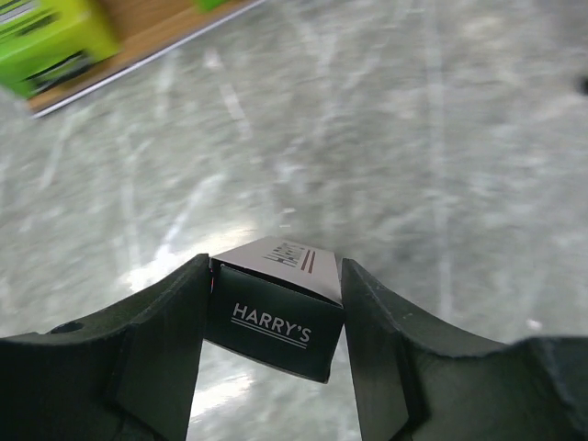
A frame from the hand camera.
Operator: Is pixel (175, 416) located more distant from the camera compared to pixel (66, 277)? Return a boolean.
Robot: False
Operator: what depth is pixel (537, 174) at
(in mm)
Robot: 332
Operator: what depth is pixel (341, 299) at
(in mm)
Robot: 143
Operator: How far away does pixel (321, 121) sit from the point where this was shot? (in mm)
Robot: 338
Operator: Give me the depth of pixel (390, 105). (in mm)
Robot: 339
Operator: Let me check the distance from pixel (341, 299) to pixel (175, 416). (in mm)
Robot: 71
